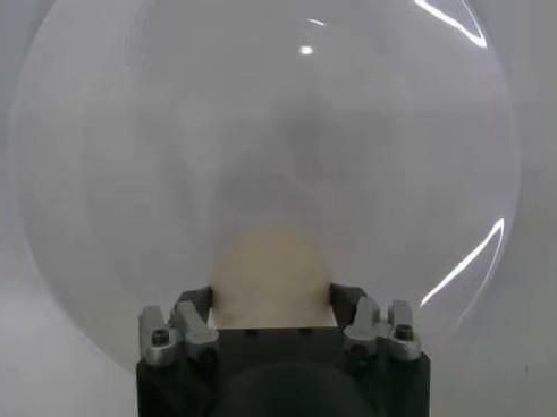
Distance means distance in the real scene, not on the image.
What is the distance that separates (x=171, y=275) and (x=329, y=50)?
7.21 inches

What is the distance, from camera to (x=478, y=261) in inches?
9.99

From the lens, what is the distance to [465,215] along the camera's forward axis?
0.253 meters

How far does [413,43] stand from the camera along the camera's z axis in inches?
9.88

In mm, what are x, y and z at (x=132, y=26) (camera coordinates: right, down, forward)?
(-95, -118, 241)

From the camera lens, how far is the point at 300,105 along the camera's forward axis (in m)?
0.257

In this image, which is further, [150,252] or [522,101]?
[522,101]

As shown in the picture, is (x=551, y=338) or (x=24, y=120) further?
(x=551, y=338)

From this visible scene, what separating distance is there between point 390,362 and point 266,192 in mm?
138

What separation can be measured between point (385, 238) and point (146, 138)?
17.1cm

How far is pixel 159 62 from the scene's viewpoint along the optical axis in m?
0.245

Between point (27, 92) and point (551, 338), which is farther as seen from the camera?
point (551, 338)

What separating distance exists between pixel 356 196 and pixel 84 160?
0.179m

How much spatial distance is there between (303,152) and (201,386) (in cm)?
16.8

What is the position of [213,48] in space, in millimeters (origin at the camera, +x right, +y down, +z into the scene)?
(-43, -107, 251)

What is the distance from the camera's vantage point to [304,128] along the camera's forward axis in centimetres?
25.7

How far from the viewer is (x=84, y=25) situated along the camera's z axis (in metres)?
0.233

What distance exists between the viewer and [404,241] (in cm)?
25.4

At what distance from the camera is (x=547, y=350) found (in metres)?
0.280

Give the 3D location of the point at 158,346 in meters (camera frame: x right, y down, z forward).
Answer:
(-0.046, 0.053, 0.141)

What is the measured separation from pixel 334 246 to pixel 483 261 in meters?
0.100
